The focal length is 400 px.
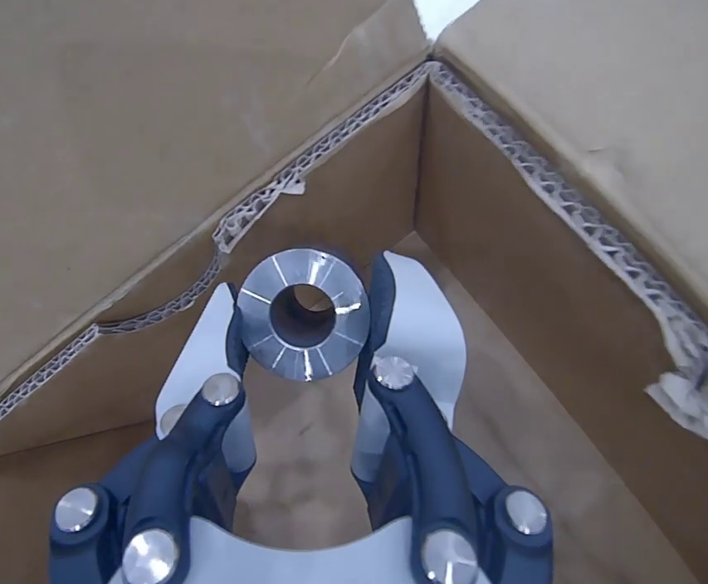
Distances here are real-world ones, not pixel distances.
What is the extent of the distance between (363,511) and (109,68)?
0.259 m

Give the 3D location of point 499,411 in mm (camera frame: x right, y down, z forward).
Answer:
(83, 74, 253)

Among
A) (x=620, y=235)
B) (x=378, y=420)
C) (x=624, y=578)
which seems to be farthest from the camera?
(x=624, y=578)

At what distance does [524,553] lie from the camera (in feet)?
0.246

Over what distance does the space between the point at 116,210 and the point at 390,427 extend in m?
0.098

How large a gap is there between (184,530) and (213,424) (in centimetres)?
2.2

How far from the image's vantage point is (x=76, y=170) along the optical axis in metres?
0.099

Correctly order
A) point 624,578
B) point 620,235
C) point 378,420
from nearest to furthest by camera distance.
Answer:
point 378,420 → point 620,235 → point 624,578

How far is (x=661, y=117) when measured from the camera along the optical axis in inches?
4.36

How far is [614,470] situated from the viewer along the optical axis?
0.792ft

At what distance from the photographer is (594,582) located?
23.5cm

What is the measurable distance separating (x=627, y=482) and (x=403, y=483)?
221mm

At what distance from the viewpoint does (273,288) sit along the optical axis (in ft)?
0.373

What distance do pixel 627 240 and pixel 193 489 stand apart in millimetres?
123

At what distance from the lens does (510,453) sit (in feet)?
0.817

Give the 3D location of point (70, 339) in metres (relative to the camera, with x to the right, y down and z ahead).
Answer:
(-0.103, 0.019, 0.137)

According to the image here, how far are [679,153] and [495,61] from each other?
0.183 feet

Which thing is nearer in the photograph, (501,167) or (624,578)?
(501,167)

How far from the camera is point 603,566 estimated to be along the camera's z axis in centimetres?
23.5

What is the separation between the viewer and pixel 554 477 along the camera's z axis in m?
0.244

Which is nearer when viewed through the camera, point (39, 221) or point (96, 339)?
point (39, 221)

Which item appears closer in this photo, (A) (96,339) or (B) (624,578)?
(A) (96,339)

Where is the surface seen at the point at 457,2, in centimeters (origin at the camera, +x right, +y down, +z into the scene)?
(8.2, -22.7, 31.3)
